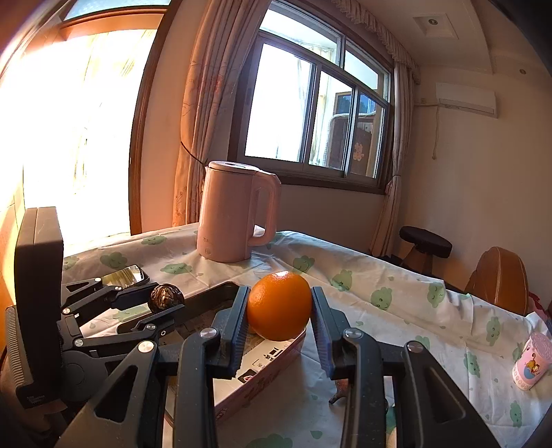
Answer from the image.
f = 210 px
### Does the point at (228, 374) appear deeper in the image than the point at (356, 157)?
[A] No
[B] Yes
[A]

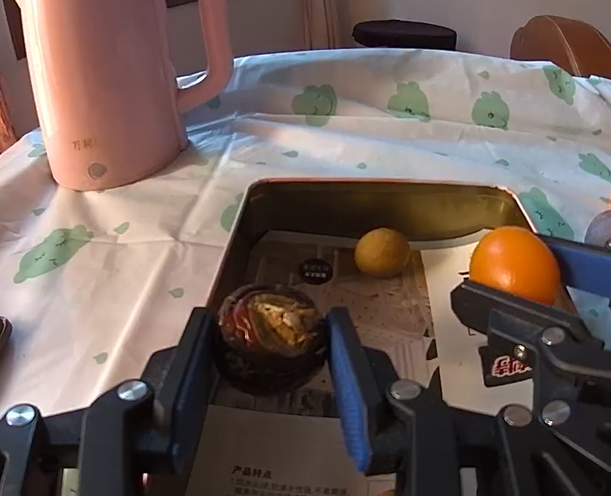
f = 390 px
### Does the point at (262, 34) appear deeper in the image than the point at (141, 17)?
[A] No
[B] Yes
[B]

